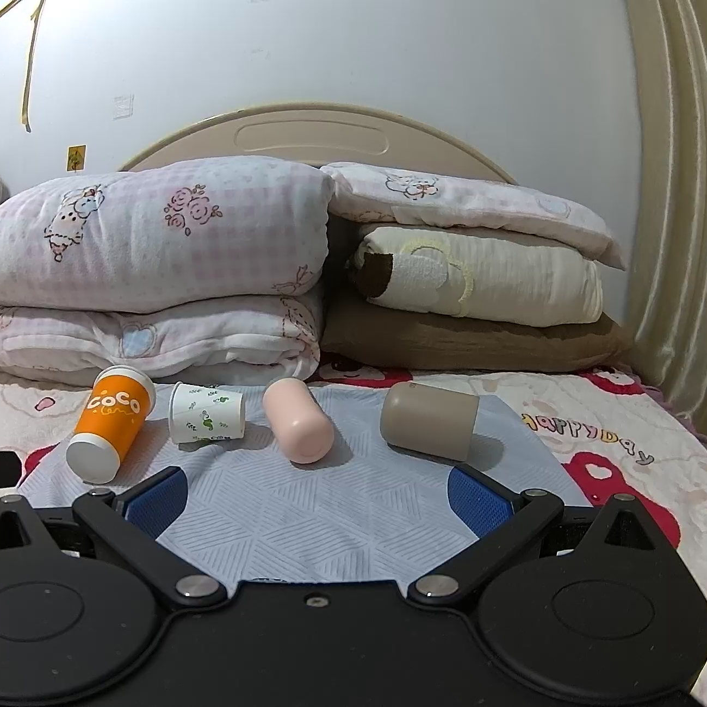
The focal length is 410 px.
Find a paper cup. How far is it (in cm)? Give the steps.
Position in the image: (200, 413)
Opposite edges: (169, 413), (244, 413)
Apparent size = 244 - 169 = 75 px
Real size ≈ 8.6 cm
Distance from the camera = focal length × real size / apparent size = 410 × 8.6 / 75 = 47.0 cm
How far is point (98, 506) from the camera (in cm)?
7.8
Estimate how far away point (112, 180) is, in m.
0.561
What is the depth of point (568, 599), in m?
0.045
